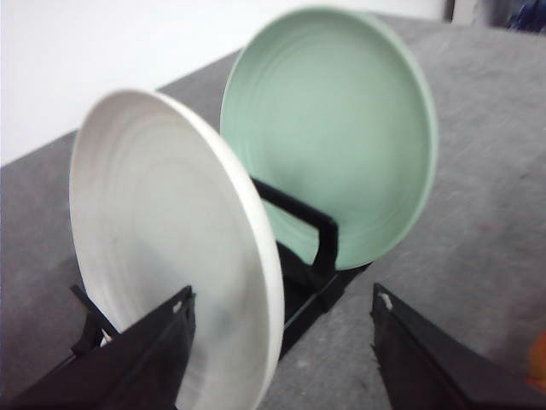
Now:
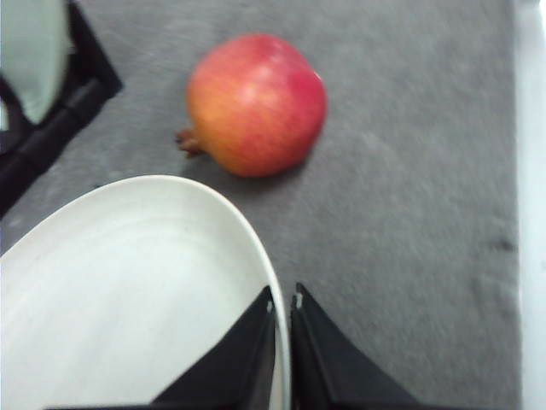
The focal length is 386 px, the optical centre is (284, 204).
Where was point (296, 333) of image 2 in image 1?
on the gripper
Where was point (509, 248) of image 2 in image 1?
out of view
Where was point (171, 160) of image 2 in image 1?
hidden
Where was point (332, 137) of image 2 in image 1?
out of view
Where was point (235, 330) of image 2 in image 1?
on the gripper
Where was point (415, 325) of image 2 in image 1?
out of view
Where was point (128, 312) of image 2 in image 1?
out of view
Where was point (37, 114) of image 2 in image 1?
[347, 266]
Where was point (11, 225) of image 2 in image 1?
[298, 365]
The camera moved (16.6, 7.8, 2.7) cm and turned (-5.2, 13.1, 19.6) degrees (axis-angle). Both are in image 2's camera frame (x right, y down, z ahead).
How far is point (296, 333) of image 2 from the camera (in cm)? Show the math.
Same point in image 1: it moves with the camera, so can't triangulate
Depth by eye ≈ 9.9 cm
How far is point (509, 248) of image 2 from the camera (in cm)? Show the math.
Same point in image 1: out of view, so can't triangulate
Depth by eye ≈ 18.9 cm
